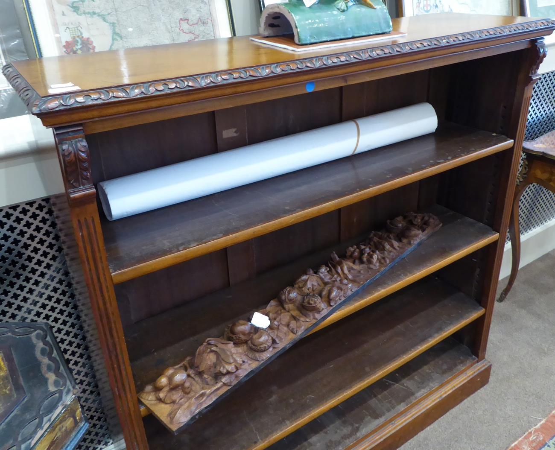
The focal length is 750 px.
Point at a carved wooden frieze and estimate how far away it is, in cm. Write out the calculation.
Pixel: (283, 323)
Edges: (154, 412), (432, 214)
Size in pixels = √((432 - 154)² + (412 - 214)²) = 341 px
True size ≈ 87.6 cm
Distance = focal length · true size / size in pixels = 750 · 87.6 / 341 = 192.7 cm
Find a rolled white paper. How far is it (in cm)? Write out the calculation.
Pixel: (262, 161)
Edges: (101, 200), (436, 117)
Size in pixels = √((436 - 101)² + (200 - 117)²) = 345 px
True size ≈ 86.5 cm
Distance = focal length · true size / size in pixels = 750 · 86.5 / 345 = 188.0 cm
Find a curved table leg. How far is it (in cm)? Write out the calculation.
Pixel: (515, 238)
Edges: (504, 299), (525, 179)
Size in pixels = √((525 - 504)² + (299 - 179)²) = 122 px
True size ≈ 48.0 cm
Distance = focal length · true size / size in pixels = 750 · 48.0 / 122 = 295.1 cm
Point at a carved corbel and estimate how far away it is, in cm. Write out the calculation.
Pixel: (74, 162)
Edges: (68, 126), (81, 201)
Size in pixels = √((81 - 68)² + (201 - 126)²) = 76 px
True size ≈ 14.9 cm
Distance = focal length · true size / size in pixels = 750 · 14.9 / 76 = 147.0 cm
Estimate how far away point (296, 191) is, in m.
1.884
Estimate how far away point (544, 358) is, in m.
2.736
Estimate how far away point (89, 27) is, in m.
1.885
